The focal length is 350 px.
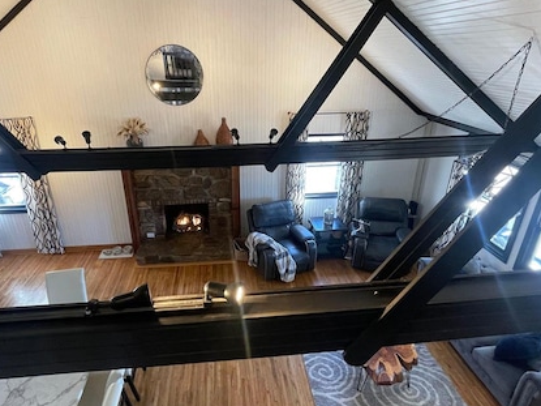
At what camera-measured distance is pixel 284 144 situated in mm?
3241

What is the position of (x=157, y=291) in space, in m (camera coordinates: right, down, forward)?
(-1.69, 1.30, 5.08)

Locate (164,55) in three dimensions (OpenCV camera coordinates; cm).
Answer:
(-154, -213, 489)

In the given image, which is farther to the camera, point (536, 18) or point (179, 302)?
point (536, 18)

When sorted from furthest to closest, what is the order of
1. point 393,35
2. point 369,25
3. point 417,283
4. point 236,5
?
point 236,5 → point 393,35 → point 369,25 → point 417,283

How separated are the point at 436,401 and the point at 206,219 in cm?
435

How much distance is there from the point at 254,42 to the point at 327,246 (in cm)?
350

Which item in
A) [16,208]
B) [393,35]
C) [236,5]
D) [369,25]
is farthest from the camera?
[16,208]

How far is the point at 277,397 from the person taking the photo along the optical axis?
3.74m

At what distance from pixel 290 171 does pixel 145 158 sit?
3.21 m

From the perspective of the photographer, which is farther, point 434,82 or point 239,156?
point 434,82

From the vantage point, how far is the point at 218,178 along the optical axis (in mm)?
5971

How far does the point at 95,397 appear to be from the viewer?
294cm

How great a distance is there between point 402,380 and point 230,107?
4.25 metres

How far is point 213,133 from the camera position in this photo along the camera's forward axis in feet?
18.3

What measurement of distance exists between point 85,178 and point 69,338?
5325mm

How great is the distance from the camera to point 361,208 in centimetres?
625

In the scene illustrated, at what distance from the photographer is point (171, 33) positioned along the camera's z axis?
4.75 m

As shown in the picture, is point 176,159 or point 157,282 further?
point 157,282

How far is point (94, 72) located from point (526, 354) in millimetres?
6225

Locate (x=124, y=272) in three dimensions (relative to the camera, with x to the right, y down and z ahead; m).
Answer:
(-2.41, 1.12, 5.60)

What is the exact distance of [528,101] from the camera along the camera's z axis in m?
3.30

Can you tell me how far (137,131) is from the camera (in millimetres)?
5273
